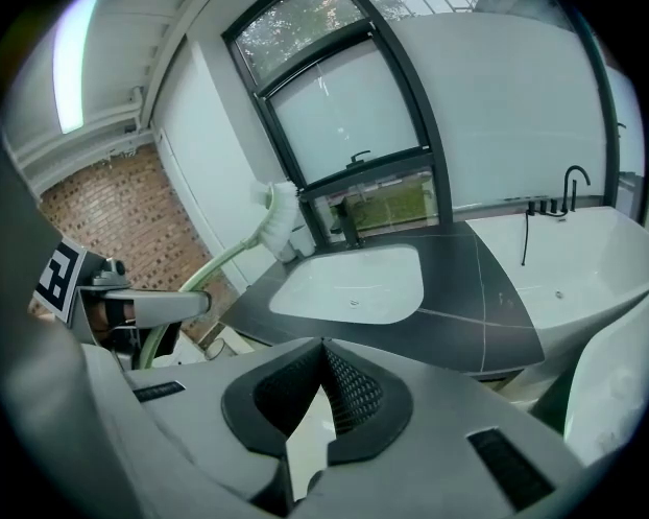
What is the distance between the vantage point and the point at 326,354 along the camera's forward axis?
0.294 feet

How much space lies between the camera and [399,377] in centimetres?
5.3

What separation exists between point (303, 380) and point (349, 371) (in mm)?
28

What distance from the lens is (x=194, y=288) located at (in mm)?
145

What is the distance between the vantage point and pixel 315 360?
8.8 centimetres

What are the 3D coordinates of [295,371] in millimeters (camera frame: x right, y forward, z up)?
(-15, 70, -58)

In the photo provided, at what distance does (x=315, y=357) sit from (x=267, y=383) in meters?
0.040

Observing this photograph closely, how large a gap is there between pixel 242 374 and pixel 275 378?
0.015 m

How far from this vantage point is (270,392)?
5.5 centimetres

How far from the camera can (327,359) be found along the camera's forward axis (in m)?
0.088

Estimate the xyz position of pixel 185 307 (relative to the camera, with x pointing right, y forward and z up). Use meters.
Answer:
(-0.143, 0.126, -0.049)

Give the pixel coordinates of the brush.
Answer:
[272, 222]

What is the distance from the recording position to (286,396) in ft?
0.209

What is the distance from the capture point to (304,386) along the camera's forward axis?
0.076 meters
